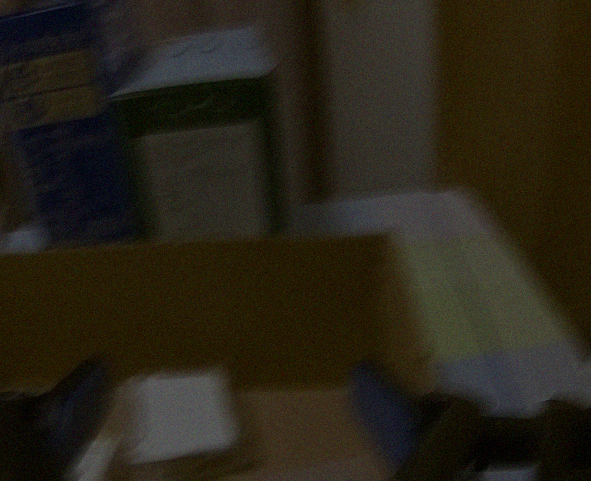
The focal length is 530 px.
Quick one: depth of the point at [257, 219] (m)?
Maybe 0.440 m.
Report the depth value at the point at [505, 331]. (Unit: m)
Around 0.419 m.
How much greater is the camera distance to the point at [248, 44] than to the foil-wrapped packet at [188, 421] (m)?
My estimate is 0.184 m.
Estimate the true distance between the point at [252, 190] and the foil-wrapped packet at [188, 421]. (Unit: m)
~0.190 m
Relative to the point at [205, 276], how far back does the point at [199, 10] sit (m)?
Roughly 0.927 m.
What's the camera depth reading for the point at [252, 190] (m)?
Roughly 0.427 m from the viewpoint.
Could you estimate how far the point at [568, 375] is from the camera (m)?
Estimated at 0.368 m.
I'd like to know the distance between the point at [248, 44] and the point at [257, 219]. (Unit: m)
Around 0.185 m.
